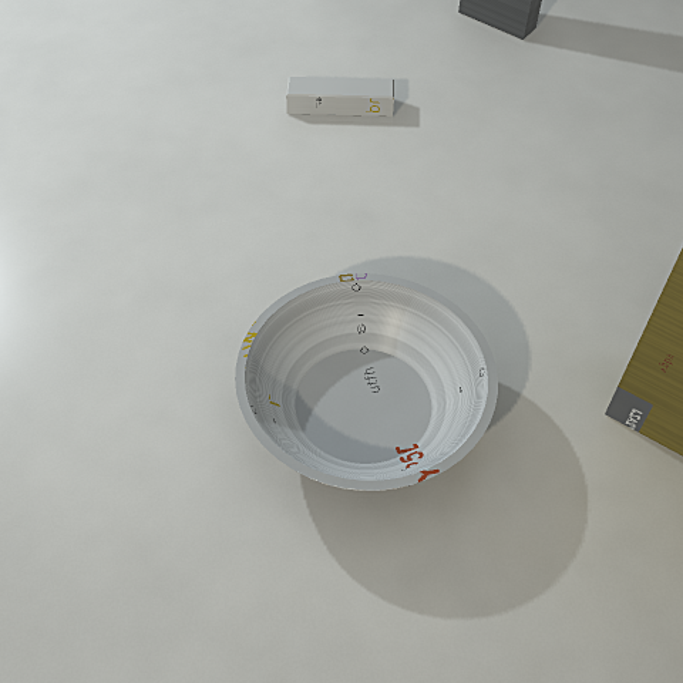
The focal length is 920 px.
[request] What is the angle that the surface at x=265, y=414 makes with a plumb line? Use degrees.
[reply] 38°.
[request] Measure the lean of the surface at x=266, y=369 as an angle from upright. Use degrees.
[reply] 41°.
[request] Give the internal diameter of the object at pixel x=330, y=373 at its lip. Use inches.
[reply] 3.5 in.
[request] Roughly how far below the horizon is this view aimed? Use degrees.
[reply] 53°.
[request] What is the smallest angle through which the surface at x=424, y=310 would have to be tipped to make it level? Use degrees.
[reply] 55°.
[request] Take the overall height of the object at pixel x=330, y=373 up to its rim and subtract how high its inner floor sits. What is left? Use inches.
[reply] 0.8 in.
